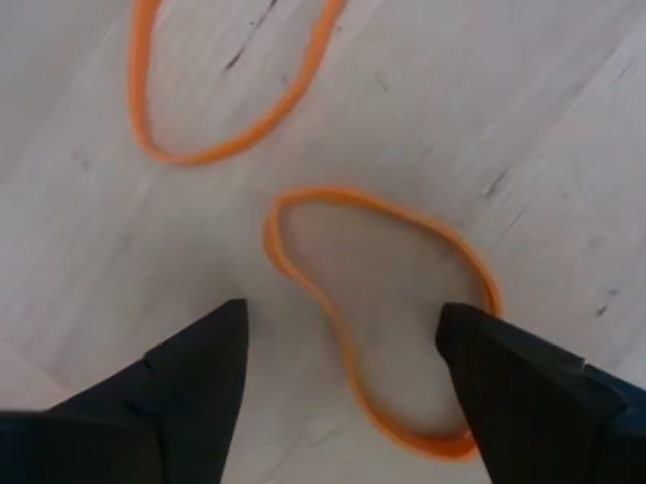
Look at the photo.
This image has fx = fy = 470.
Query: How much more remote from the camera is the spot at pixel 286,357 than the spot at pixel 20,442?
(1) 1.4 in
(2) 0.8 in
(3) 0.4 in
(4) 2.5 in
Result: 4
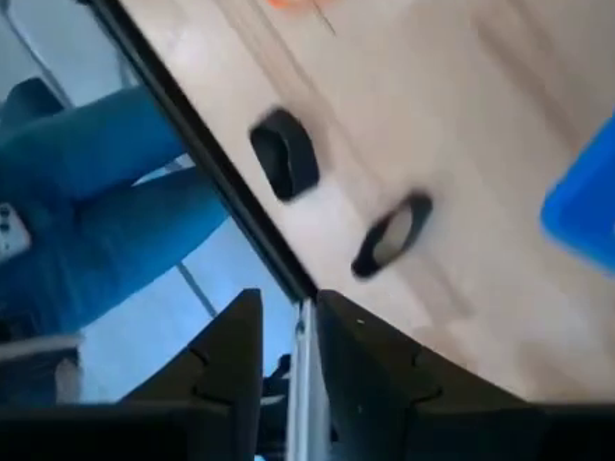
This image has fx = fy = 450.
Query: How much more remote from the camera is the spot at pixel 320,267 than the spot at pixel 531,390?
(1) 2.1 in
(2) 3.8 in
Result: 1
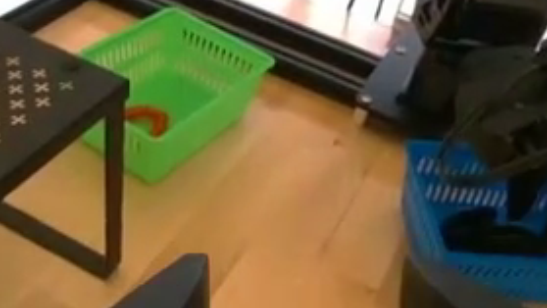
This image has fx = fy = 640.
Query: How much more remote from the camera is the spot at pixel 151,38 than the spot at pixel 322,234?
(1) 3.2 in
(2) 2.2 in
Result: 1
